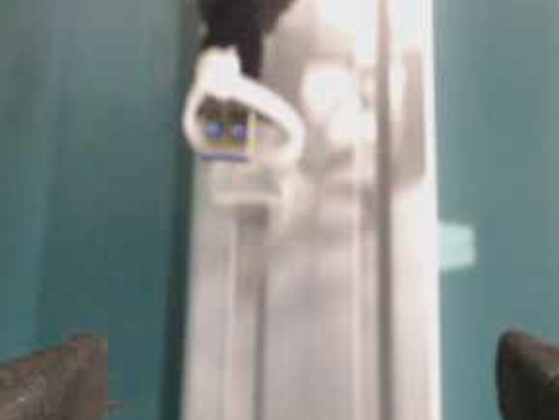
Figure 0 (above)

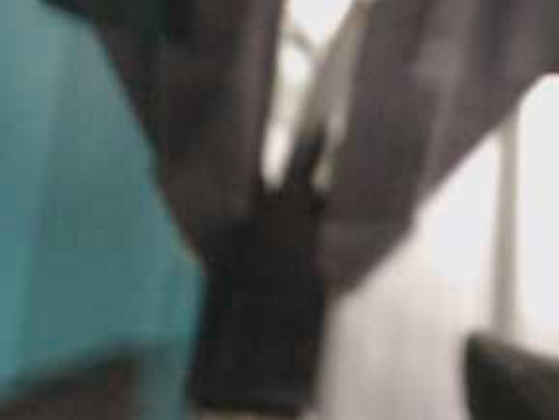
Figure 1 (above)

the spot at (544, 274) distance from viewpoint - 232 mm
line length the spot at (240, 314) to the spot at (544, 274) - 107 mm
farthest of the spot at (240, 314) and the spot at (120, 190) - the spot at (120, 190)
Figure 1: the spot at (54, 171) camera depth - 258 mm
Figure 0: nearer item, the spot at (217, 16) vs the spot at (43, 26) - the spot at (217, 16)
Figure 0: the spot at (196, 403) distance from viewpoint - 296 mm
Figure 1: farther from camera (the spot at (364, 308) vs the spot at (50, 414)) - the spot at (364, 308)
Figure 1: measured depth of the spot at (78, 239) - 252 mm
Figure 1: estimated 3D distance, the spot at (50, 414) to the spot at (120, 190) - 139 mm
